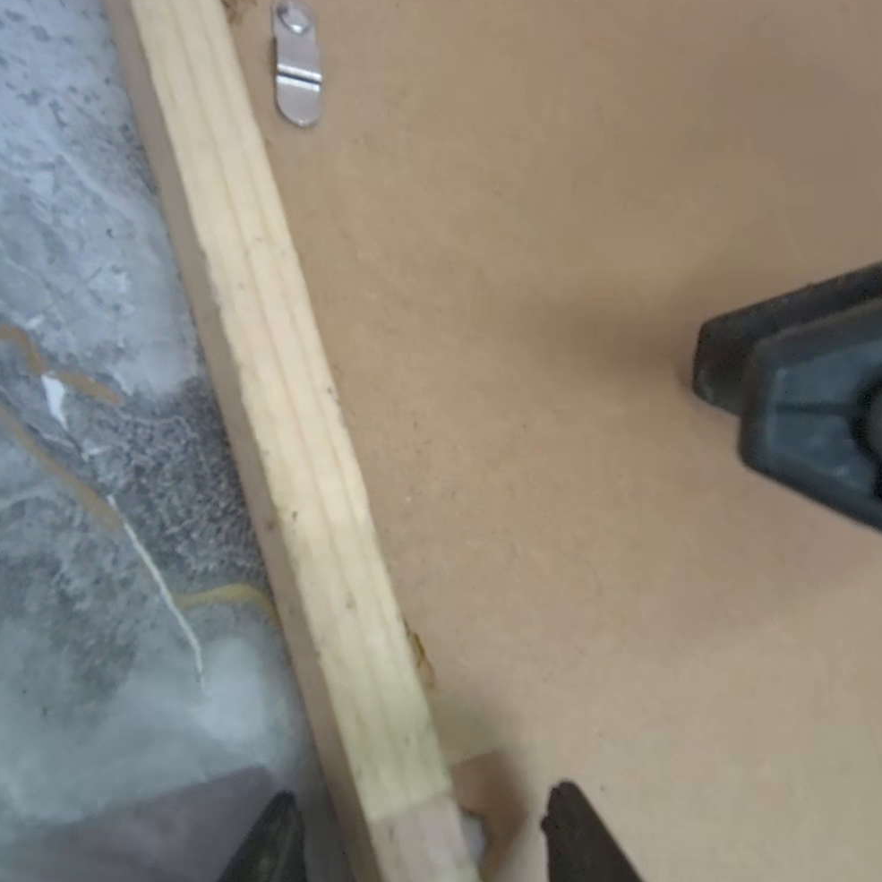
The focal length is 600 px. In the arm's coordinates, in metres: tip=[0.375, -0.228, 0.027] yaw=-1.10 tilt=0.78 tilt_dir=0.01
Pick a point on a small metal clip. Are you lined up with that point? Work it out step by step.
Small metal clip: pixel (295, 21)
Going straight down, the gripper lands at: (419, 825)
Error right in the picture ≈ -0.025 m
Error up in the picture ≈ 0.126 m
Picture right, in the arm's axes = (cos(yaw), sin(yaw)) = (cos(-1.10), sin(-1.10)) = (0.454, -0.891)
Picture up, in the arm's axes = (-sin(yaw), cos(yaw)) = (0.891, 0.454)
Move = error right × picture right + error up × picture up = -0.025 × (0.454, -0.891) + 0.126 × (0.891, 0.454) = (0.101, 0.079) m
New position = tip + move = (0.375, -0.228) + (0.101, 0.079) = (0.476, -0.149) m
Length of the move = √(0.101² + 0.079²) = 0.128 m
Lined up (within 0.02 m)? 0.128 ≥ 0.02, so no
